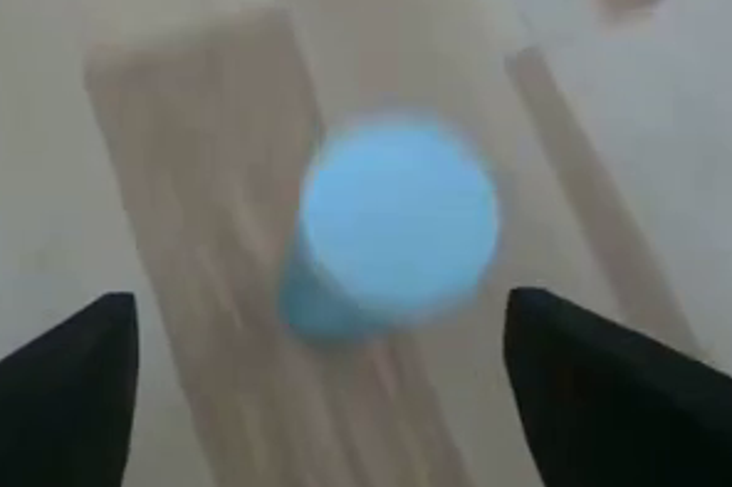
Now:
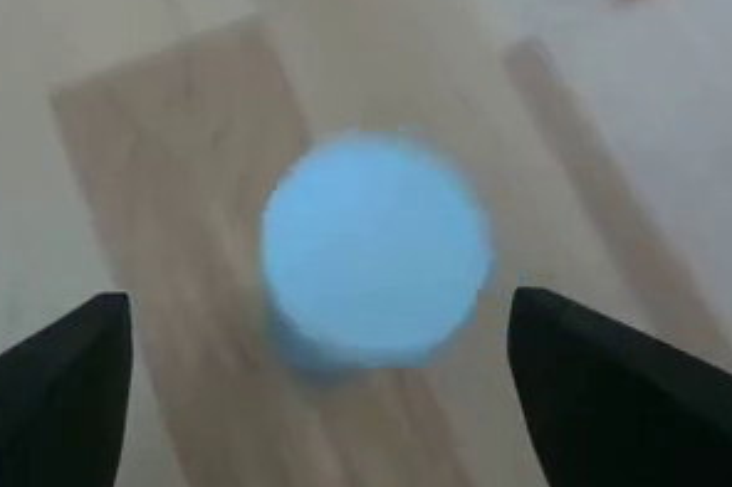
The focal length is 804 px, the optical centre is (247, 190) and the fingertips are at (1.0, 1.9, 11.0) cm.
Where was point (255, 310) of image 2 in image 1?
[267, 281]
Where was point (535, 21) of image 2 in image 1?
[537, 31]
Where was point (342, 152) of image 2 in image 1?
[373, 135]
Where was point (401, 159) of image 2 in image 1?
[432, 144]
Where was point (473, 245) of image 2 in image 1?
[486, 226]
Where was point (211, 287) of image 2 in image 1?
[224, 257]
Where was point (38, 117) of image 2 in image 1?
[71, 88]
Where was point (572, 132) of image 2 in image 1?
[566, 136]
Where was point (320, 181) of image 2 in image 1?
[353, 157]
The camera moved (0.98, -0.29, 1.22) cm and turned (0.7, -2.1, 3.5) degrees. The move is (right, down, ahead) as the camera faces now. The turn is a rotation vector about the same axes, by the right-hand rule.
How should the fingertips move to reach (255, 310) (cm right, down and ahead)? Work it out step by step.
Same point in image 1: (267, 281)
Lens distortion: small
Without the rotation = (267, 281) rotated by (-0.7, 2.1, -3.5) degrees = (302, 289)
Parallax in x = 302 - 255 = 47 px
Pixels from centre = 302 - 247 = 55 px
Depth = (focal length · move right - pixels from centre · move ahead) / parallax = (804 · 0.98 - 55 · 1.22) / 47 = (787.92 - 67.1) / 47 = 720.82 / 47 = 15.3 cm
Right of the camera = (x - centre x) · depth / focal length = (255 - 247) · 15.3 / 804 = 0.2 cm
Down from the camera = (y - centre y) · depth / focal length = (310 - 190) · 15.3 / 804 = 2.3 cm
From the fingertips = (right, down, depth) - fingertips = (0.2, 2.3, 15.3) - (1.0, 1.9, 11.0) = (-0.8, 0.4, 4.3) cm
Between the fingers? no
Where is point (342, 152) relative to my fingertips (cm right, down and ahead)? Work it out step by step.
Same point in image 1: (373, 135)
Lens distortion: small
Without the rotation = (373, 135) rotated by (-0.7, 2.1, -3.5) degrees = (400, 136)
Parallax in x = 400 - 342 = 58 px
Pixels from centre = 400 - 247 = 153 px
Depth = (focal length · move right - pixels from centre · move ahead) / parallax = (804 · 0.98 - 153 · 1.22) / 58 = (787.92 - 186.66) / 58 = 601.26 / 58 = 10.4 cm
Right of the camera = (x - centre x) · depth / focal length = (342 - 247) · 10.4 / 804 = 1.2 cm
Down from the camera = (y - centre y) · depth / focal length = (152 - 190) · 10.4 / 804 = -0.5 cm
From the fingertips = (right, down, depth) - fingertips = (1.2, -0.5, 10.4) - (1.0, 1.9, 11.0) = (0.2, -2.4, -0.6) cm
Between the fingers? no
